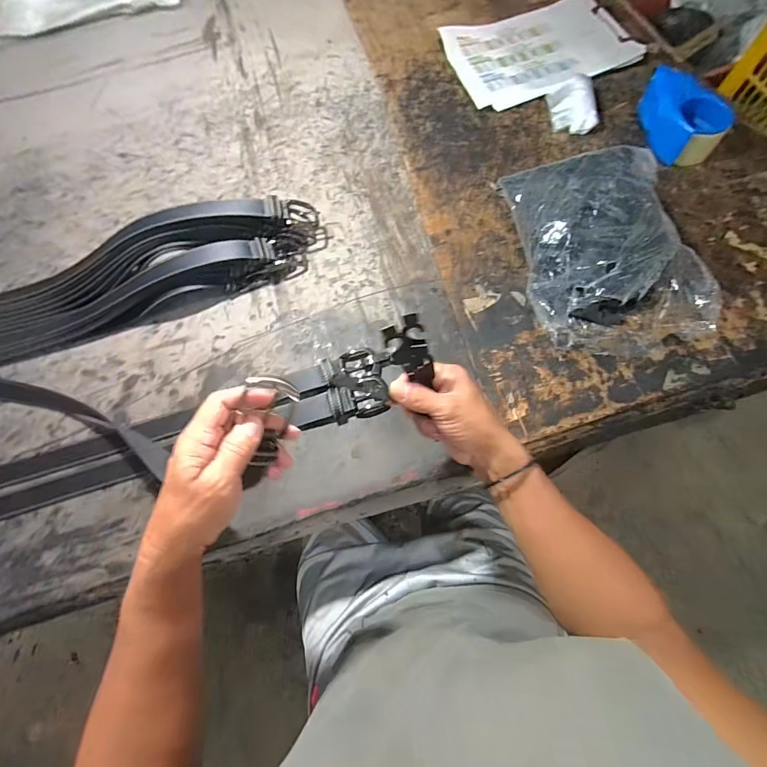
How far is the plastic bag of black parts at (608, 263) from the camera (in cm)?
53.8
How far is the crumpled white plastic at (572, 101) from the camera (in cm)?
67.7
